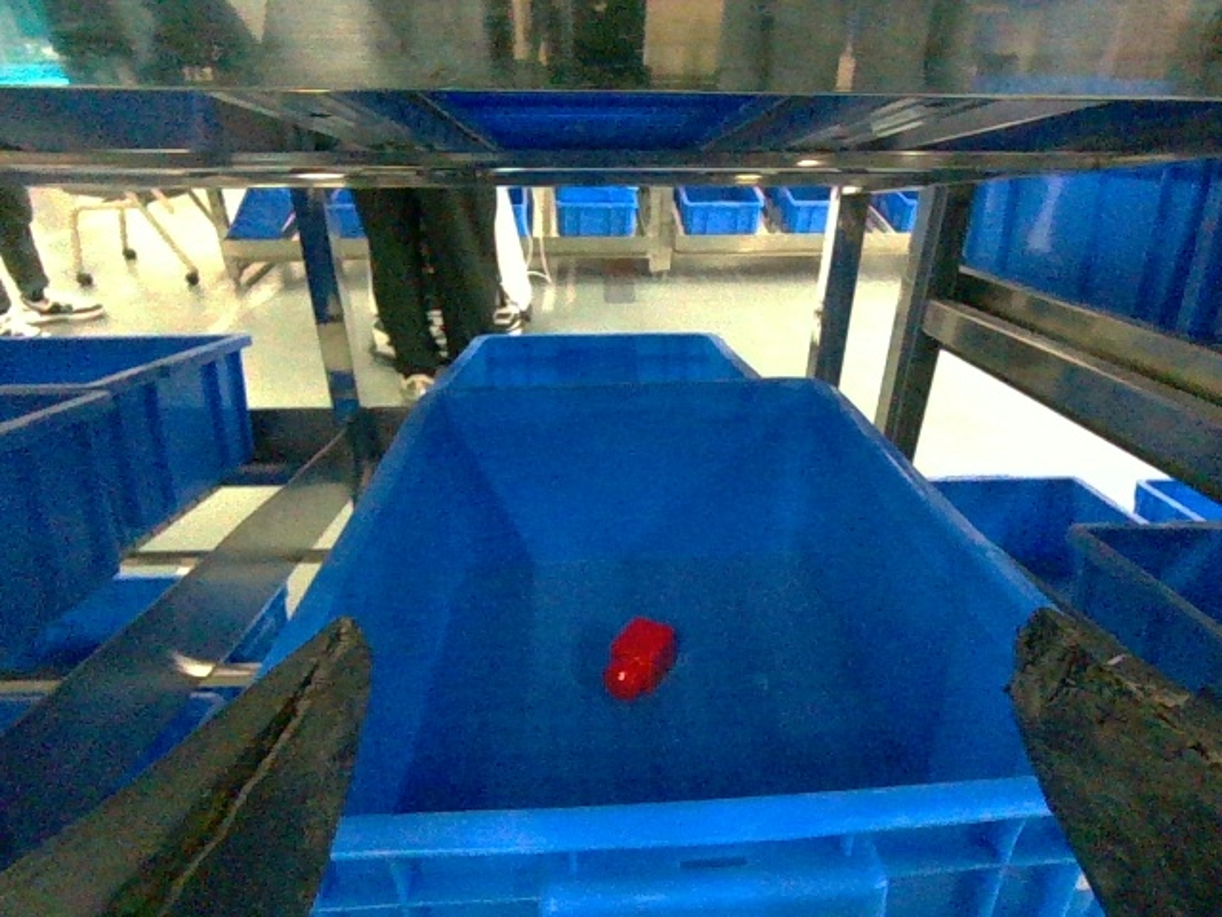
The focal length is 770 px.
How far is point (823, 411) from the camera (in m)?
0.60
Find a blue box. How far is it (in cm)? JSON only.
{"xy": [669, 828], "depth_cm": 22.9}
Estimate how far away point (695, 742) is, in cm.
49.9
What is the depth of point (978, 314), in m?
0.90
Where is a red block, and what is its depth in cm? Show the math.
Position in the image: (640, 656)
Edge pixels: (630, 701), (651, 620)
Apparent span = √((651 - 630)² + (701 - 620)²) = 84 px
Actual span ≈ 6.0 cm
Depth = focal length × actual span / apparent span = 770 × 6.0 / 84 = 55.0 cm
